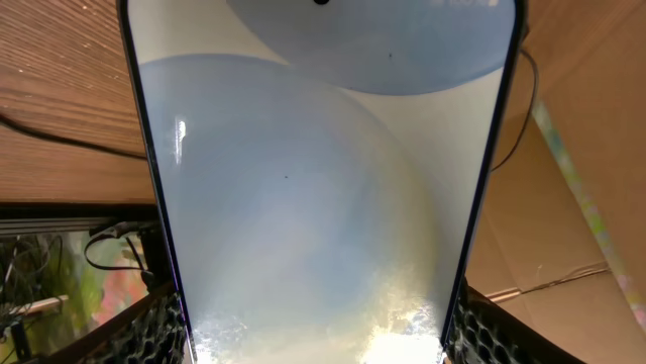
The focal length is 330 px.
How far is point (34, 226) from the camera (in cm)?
37.7
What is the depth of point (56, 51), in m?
0.187
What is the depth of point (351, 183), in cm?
7.4
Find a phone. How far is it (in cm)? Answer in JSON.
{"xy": [321, 102], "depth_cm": 6.7}
